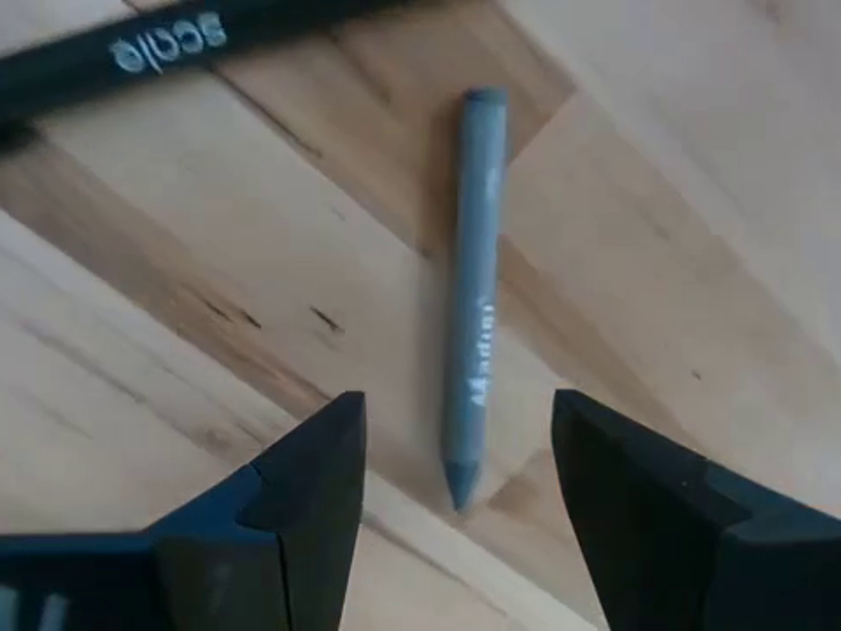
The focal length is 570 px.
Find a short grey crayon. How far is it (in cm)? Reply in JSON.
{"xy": [468, 298], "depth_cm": 11.3}
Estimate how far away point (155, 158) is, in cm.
10.4
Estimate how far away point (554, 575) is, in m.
0.140
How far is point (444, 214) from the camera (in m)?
0.111
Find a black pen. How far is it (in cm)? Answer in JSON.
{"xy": [104, 67], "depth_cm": 9.3}
